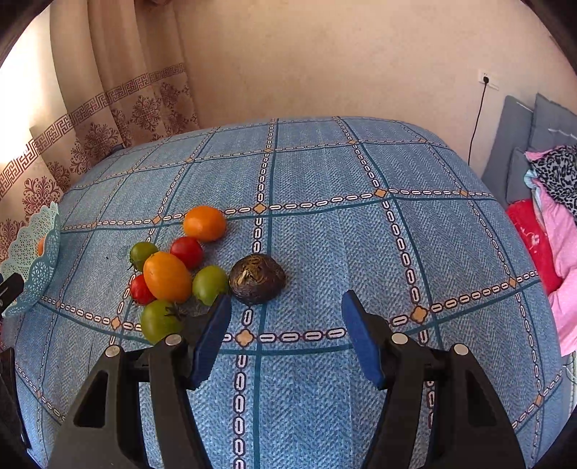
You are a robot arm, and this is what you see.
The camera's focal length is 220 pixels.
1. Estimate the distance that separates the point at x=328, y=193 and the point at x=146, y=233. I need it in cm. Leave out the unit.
20.9
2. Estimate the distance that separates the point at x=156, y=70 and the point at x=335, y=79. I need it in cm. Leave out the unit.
78.1
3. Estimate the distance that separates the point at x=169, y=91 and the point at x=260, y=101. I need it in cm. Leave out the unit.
43.9
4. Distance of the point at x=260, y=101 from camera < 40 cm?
no
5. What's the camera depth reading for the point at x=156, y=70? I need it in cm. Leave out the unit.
62.8
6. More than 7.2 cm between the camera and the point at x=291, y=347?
yes
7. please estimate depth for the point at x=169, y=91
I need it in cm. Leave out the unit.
75.4
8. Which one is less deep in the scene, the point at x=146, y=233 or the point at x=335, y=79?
point at x=146, y=233
